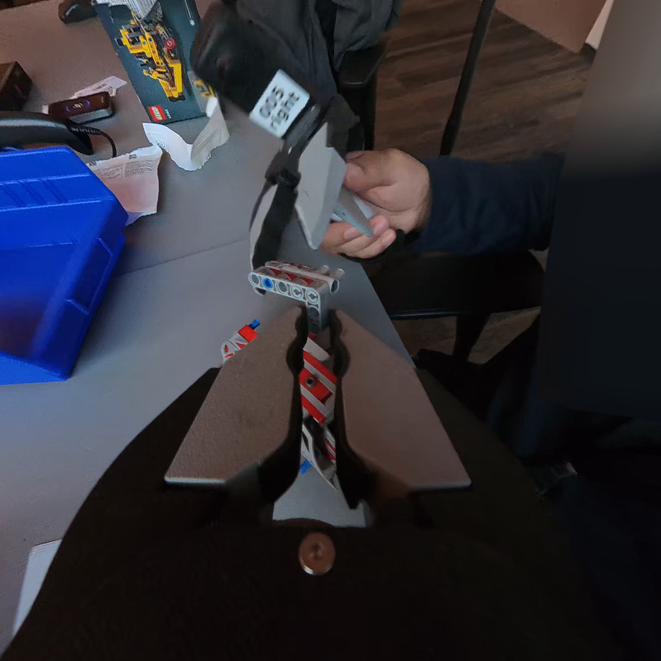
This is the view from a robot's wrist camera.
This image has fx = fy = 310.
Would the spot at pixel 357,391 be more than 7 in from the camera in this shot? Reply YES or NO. NO
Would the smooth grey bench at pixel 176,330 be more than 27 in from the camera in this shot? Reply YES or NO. NO
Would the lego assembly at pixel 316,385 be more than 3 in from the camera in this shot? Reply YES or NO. YES
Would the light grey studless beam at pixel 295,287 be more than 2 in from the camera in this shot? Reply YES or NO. YES
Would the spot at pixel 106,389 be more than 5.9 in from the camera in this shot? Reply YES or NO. YES
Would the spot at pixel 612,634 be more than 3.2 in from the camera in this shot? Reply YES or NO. YES
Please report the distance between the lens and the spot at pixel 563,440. About 8.9 in.
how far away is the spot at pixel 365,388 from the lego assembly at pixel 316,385 ~3.2 in
